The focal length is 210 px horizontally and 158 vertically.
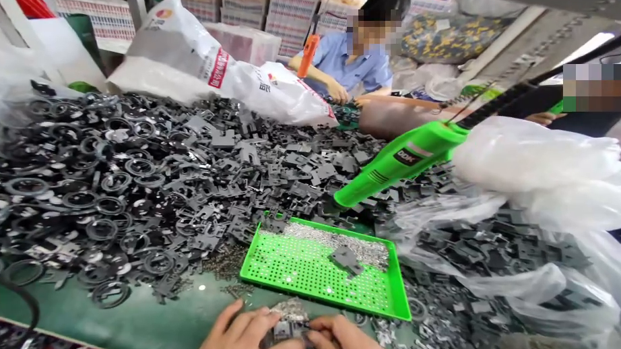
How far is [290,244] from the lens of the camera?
0.377m

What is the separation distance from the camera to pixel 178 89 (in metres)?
0.444

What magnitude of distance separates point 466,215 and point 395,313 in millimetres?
245

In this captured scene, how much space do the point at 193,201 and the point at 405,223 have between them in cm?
37.4

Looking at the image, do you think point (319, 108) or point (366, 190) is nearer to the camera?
point (366, 190)

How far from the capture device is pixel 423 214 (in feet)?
1.476

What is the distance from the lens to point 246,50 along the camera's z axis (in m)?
1.767

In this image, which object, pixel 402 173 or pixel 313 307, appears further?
pixel 313 307

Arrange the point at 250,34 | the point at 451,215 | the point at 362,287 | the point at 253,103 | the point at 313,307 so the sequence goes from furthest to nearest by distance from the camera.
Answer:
the point at 250,34 → the point at 253,103 → the point at 451,215 → the point at 362,287 → the point at 313,307

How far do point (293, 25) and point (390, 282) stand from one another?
4540mm

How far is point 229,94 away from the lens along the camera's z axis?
1.632 feet

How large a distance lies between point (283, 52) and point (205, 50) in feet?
14.178

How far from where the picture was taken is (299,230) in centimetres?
40.1

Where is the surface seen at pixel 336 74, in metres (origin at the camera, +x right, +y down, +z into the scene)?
(0.118, -0.678, 1.153)

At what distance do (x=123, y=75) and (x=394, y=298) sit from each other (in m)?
0.759

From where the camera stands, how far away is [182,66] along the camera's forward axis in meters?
0.435

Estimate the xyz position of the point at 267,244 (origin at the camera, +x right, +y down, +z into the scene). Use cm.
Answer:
(-7.5, 16.1, 36.3)

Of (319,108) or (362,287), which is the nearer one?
(362,287)

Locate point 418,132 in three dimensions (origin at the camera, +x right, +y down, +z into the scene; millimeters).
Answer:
(85, -45, 199)

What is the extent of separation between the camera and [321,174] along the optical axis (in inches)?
17.11

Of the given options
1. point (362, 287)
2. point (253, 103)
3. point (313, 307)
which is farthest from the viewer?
point (253, 103)

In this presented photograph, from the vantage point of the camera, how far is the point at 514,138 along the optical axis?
490mm

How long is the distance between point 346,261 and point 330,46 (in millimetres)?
1175
